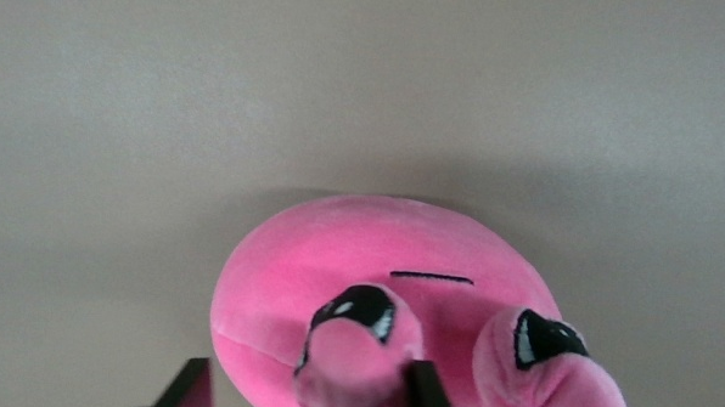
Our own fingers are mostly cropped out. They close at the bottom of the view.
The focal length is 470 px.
### If the end effector travels 2cm straight along where it's pointed, does it stop short of the plush at (348,276)?
yes

### Gripper pointing at the plush at (348,276) with under 2.4cm of offset from its axis?
no

